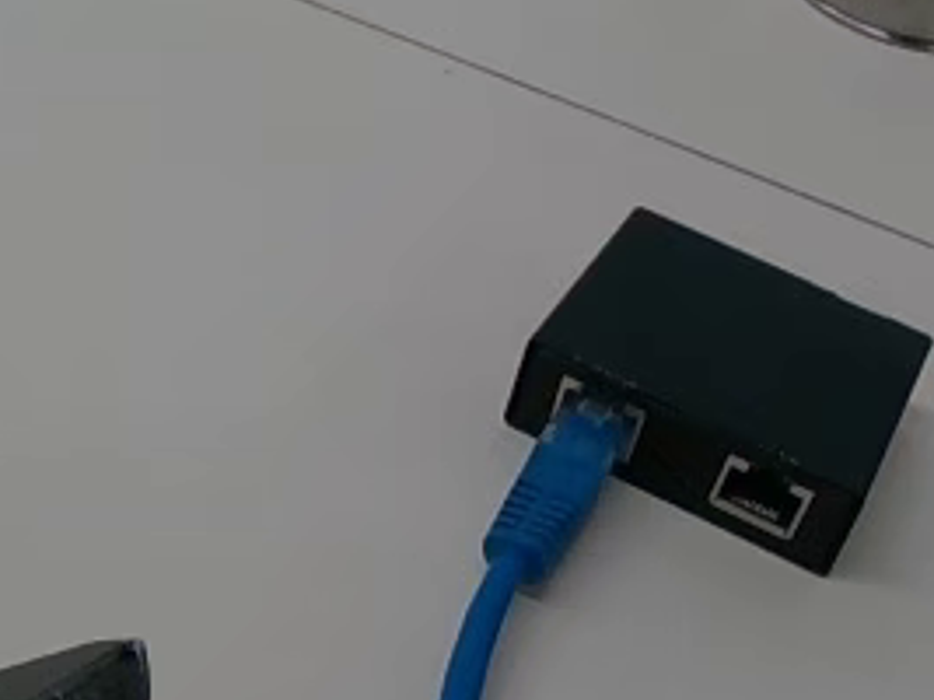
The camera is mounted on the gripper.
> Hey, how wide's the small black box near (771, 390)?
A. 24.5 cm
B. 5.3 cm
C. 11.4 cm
B
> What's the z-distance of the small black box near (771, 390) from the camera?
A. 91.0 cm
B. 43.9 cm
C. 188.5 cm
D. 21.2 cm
D
